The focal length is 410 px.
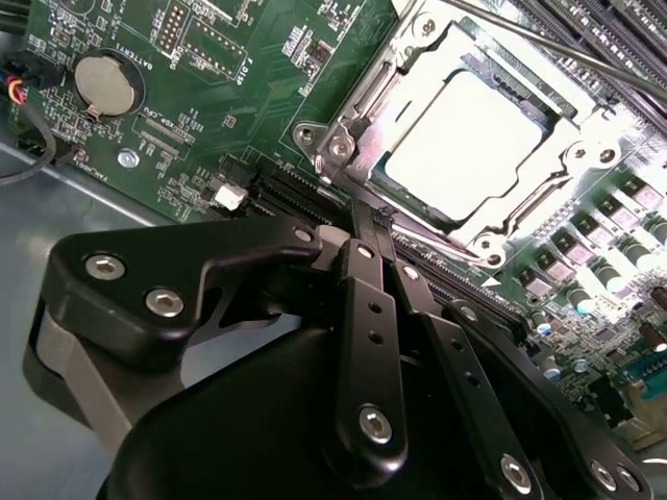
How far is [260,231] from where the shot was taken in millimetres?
103

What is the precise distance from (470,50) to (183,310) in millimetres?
115

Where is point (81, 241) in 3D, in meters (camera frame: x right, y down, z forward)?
(-0.045, -0.001, 0.074)

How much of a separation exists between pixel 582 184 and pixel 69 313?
16.7 centimetres

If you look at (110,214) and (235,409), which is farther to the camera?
(110,214)

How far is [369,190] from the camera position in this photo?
157mm

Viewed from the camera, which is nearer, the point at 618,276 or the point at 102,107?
the point at 102,107

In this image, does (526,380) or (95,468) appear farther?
(95,468)

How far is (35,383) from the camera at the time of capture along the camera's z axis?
0.260 feet

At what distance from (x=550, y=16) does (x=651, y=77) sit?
0.04m

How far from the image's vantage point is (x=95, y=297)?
0.214 ft

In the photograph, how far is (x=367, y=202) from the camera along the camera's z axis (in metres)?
0.16

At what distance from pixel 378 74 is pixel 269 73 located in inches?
1.46

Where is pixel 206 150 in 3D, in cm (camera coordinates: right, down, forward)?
(-4.7, -3.7, 15.6)

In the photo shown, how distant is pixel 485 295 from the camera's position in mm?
186

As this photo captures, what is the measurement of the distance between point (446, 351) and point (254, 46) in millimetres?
112

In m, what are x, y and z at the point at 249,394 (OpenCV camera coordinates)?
(-0.013, 0.024, 0.067)

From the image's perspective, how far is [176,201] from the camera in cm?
16.8

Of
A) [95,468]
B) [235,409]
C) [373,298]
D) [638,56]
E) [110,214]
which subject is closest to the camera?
[235,409]

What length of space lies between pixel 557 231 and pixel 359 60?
0.342 feet

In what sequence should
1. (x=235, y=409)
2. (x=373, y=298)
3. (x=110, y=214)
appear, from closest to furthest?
(x=235, y=409)
(x=373, y=298)
(x=110, y=214)

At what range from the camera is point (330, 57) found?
13.6 centimetres

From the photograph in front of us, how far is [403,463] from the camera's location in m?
0.06
